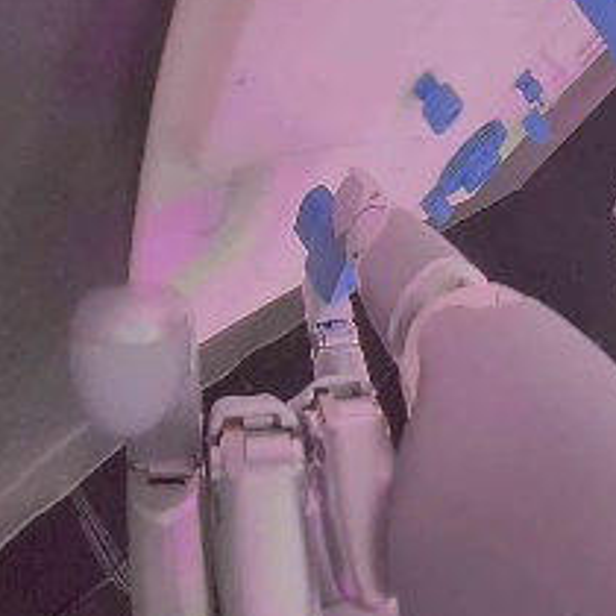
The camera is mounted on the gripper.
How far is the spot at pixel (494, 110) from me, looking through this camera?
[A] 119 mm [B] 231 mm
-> B
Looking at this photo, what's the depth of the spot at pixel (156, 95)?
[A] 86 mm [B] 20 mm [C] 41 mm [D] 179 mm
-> A
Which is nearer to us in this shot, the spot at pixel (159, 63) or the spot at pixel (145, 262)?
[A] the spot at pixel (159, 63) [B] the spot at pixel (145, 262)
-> A
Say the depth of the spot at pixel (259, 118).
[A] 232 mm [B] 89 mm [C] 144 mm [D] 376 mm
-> B
